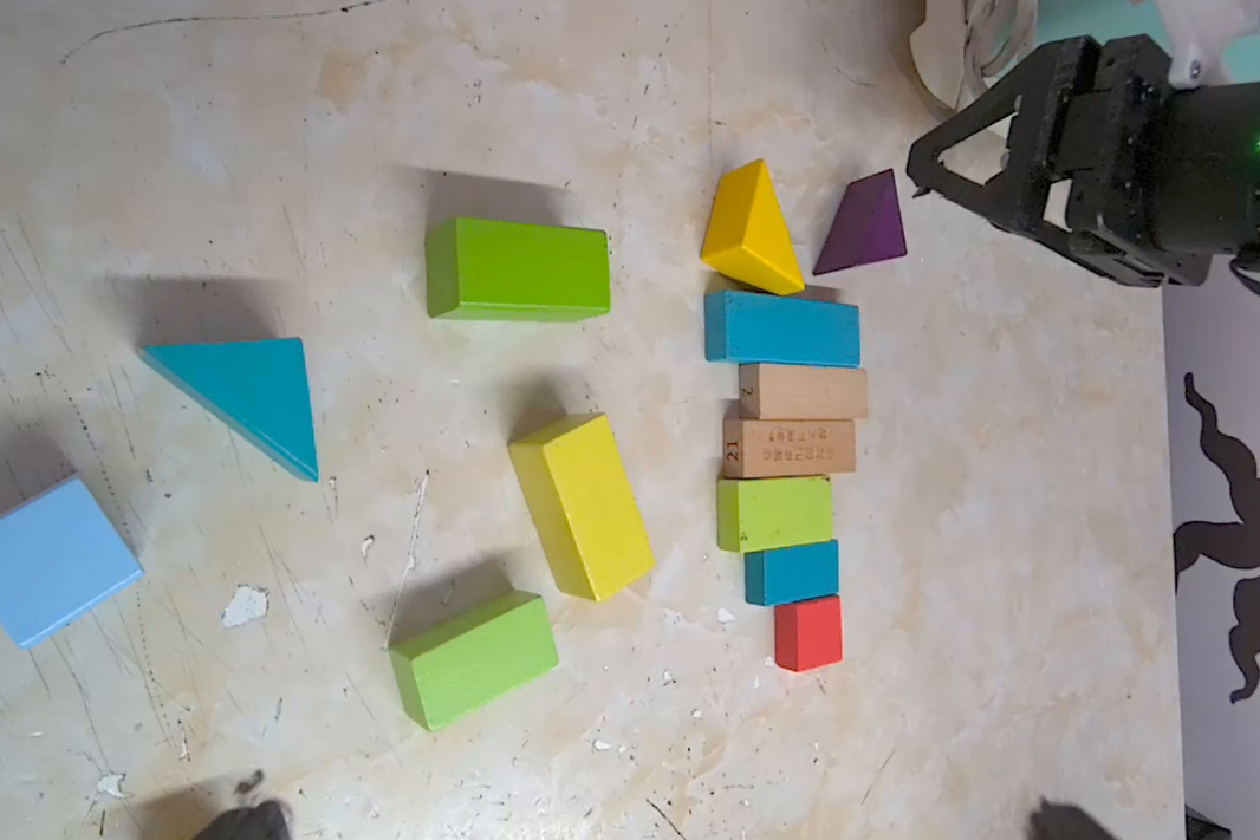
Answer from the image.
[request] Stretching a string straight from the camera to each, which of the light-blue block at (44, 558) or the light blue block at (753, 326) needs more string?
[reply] The light blue block.
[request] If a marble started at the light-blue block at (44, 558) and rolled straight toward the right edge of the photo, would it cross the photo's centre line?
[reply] Yes.
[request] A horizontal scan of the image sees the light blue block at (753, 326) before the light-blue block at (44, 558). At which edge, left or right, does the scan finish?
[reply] Left.
